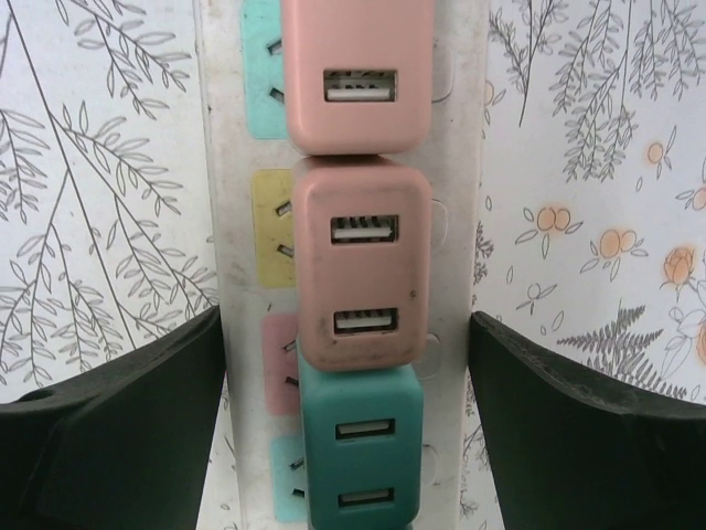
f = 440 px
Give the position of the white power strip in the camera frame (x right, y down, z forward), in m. (0.027, -0.030, 0.126)
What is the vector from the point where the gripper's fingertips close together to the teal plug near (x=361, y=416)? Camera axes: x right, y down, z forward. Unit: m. (0.003, 0.015, -0.054)
